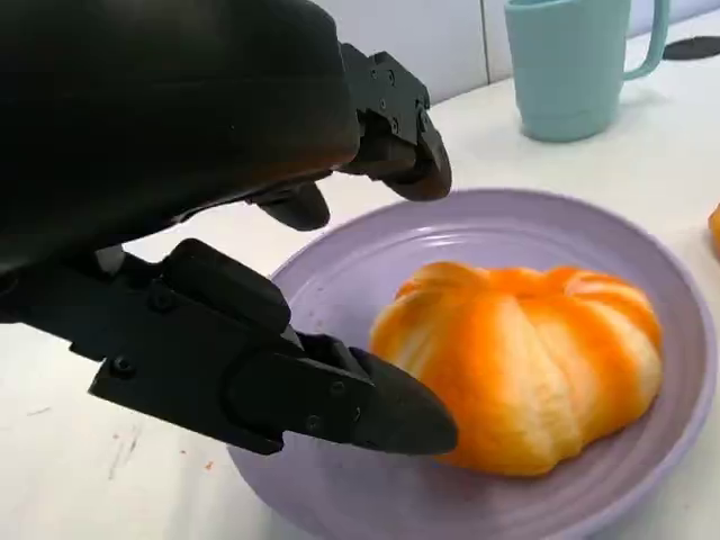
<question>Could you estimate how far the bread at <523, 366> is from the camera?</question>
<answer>125mm</answer>
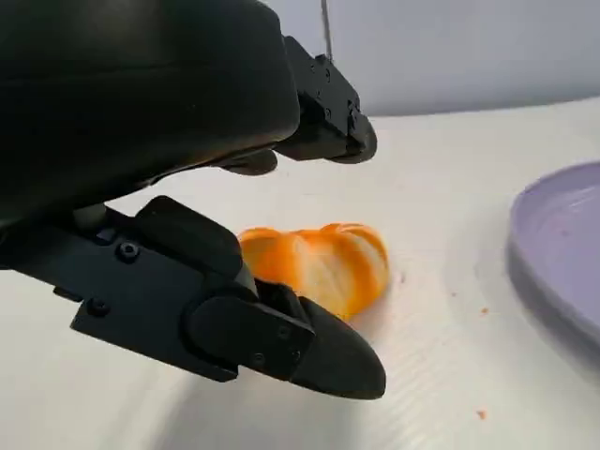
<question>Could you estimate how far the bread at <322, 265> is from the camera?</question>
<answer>195mm</answer>
